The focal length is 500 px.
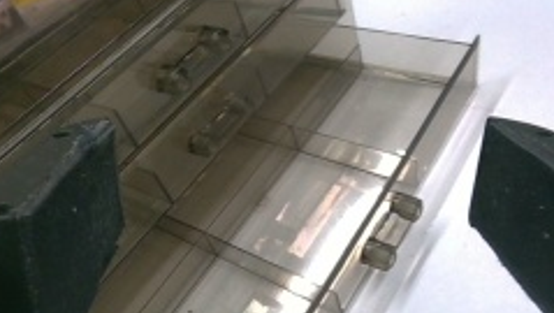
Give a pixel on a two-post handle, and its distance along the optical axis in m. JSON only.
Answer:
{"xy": [388, 230], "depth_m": 0.200}

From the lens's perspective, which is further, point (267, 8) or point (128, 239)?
point (267, 8)

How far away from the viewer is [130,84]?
0.18 m

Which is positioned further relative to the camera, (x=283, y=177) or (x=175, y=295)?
(x=283, y=177)

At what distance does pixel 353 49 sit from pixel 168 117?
0.14 meters

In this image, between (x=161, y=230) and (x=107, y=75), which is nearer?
(x=107, y=75)

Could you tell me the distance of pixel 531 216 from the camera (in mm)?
90

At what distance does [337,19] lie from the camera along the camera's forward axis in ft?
0.92

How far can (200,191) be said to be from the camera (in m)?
0.26

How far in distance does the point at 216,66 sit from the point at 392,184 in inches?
3.42

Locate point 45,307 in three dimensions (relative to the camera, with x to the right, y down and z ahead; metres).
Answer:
(-0.035, 0.023, 0.075)

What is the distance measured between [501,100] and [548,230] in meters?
0.19

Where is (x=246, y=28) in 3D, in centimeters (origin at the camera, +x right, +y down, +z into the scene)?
(-1.3, -5.5, 22.3)

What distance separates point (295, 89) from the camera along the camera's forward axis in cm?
30.2

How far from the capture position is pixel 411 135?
0.26 meters

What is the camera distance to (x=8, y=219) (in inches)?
2.71

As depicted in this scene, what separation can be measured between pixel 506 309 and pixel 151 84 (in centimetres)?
15.4

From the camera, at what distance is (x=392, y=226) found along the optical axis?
7.93 inches
